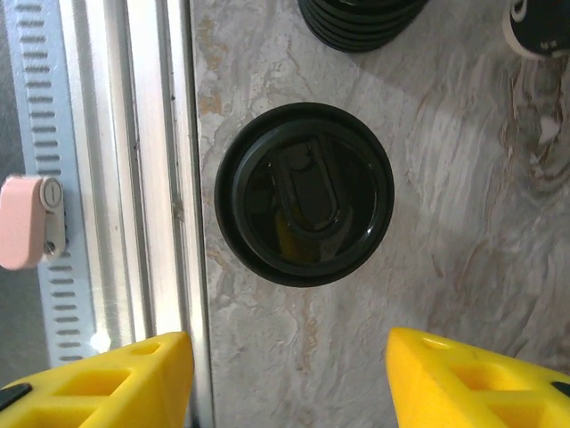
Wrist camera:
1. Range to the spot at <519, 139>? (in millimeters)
290 mm
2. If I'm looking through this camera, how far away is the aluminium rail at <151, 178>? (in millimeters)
276 mm
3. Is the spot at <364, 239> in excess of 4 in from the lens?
Yep
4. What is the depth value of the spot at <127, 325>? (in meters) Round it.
0.29 m
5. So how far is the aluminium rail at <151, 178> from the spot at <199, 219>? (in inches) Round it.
2 in
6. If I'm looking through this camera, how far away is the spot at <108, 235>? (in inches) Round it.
11 in
